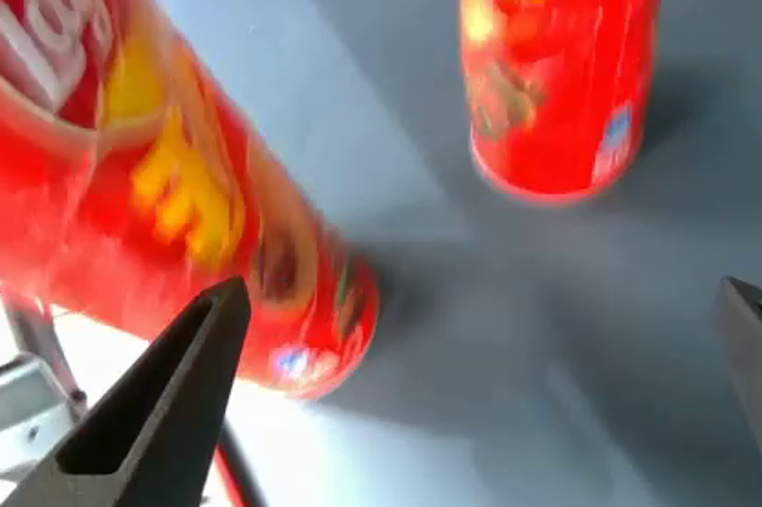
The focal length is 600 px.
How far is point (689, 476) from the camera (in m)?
0.200
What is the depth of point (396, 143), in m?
0.253
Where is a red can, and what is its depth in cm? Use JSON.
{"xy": [557, 43], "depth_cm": 15.4}
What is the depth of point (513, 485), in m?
0.206
